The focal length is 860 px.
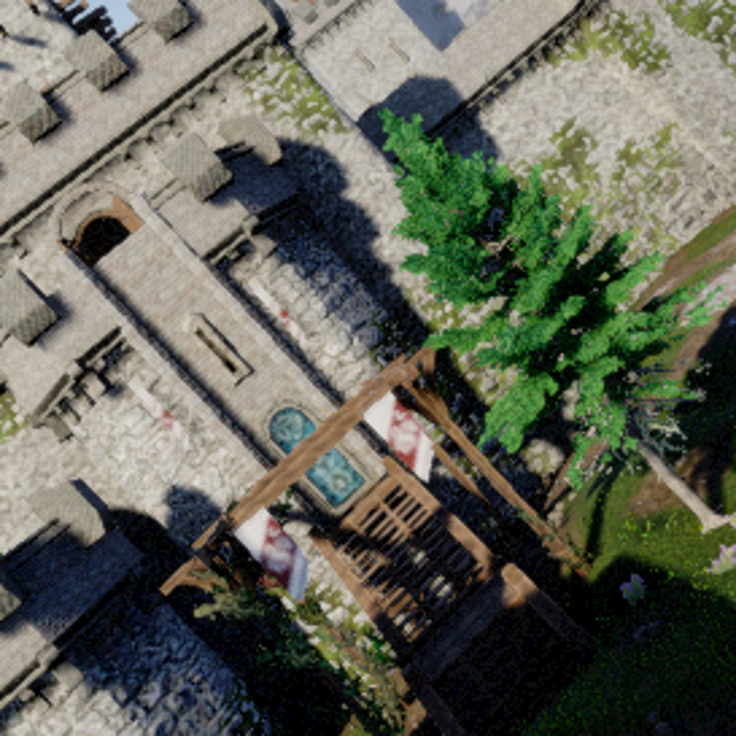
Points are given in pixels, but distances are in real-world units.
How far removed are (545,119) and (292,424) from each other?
74.7 feet

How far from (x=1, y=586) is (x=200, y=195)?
42.2ft

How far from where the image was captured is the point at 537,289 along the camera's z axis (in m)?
16.4

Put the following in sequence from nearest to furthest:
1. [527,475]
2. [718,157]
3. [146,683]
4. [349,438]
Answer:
[146,683], [349,438], [527,475], [718,157]

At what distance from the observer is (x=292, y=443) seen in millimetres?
29542

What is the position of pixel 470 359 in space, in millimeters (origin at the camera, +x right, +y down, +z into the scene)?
(4067, -372, 32947)

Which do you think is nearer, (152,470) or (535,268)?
(535,268)

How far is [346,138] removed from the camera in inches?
1316

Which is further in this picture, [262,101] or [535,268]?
[262,101]

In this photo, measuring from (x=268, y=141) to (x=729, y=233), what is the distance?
21.5m

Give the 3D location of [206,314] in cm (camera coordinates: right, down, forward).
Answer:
(-517, -185, 2930)

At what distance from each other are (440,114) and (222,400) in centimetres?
2023

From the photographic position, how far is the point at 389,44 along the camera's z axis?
77885 millimetres

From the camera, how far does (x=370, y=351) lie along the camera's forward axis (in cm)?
3000

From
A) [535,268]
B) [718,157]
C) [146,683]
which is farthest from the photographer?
[718,157]

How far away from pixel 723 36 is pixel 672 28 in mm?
3067

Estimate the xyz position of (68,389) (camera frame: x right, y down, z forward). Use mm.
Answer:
(-9402, 611, 29138)

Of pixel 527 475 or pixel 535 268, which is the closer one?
pixel 535 268

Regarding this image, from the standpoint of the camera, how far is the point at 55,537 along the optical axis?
1006 inches

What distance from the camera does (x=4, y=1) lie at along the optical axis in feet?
142

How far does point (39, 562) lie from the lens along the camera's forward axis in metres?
25.1

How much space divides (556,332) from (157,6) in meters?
22.5

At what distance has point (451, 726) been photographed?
56.6ft
